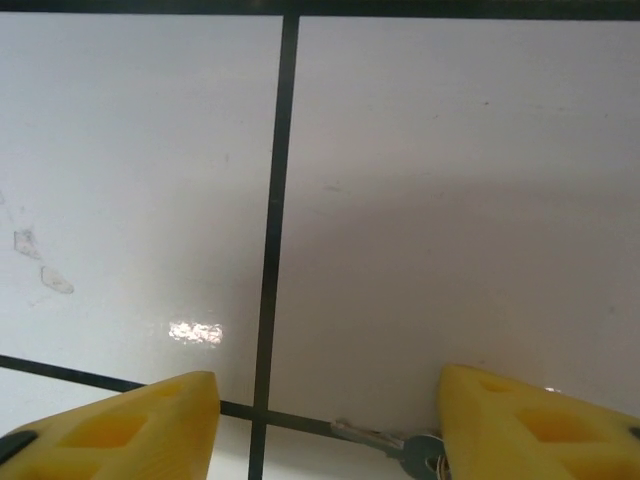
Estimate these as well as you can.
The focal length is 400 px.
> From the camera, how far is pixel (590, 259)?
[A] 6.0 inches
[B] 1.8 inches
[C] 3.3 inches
C
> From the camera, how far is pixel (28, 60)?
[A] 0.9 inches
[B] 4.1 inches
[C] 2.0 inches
B
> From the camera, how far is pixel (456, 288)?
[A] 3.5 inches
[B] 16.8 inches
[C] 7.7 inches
A
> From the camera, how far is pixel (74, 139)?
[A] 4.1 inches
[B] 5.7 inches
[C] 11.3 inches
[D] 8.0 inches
A
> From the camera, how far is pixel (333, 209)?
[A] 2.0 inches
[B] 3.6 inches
B
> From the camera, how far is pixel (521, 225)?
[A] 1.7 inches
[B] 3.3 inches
B
